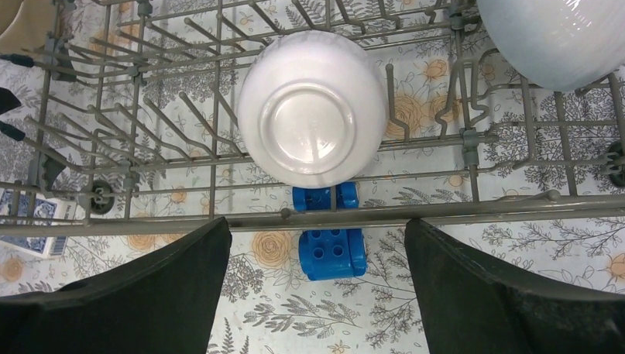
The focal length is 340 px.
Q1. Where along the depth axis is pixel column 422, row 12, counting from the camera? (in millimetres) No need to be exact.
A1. 325 millimetres

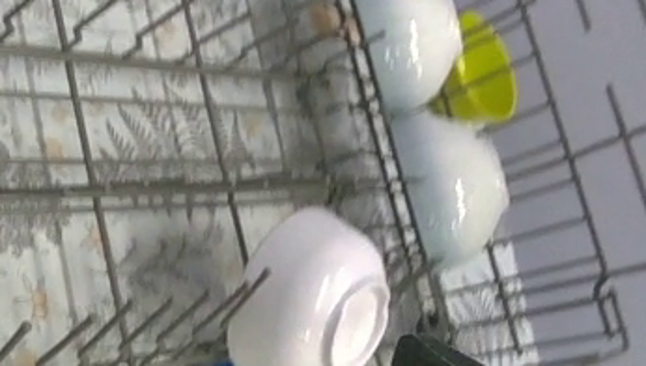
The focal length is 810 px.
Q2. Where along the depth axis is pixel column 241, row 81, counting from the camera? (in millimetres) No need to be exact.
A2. 627 millimetres

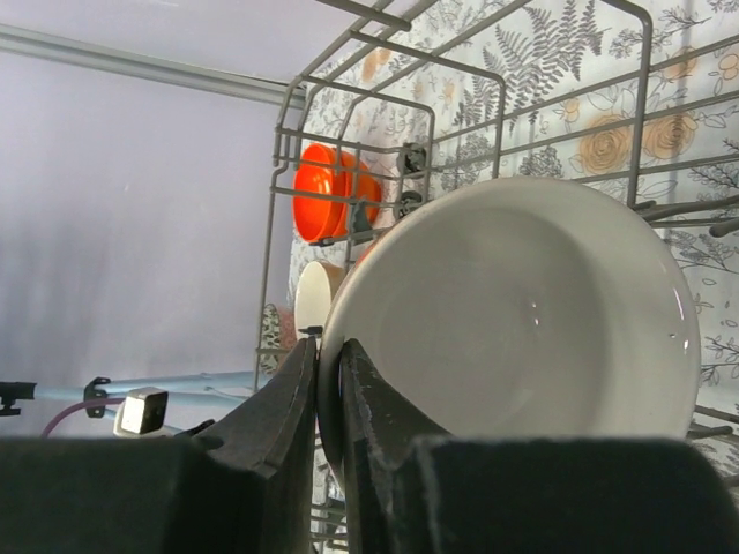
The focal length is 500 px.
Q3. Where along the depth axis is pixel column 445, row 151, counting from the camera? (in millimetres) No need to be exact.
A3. 483 millimetres

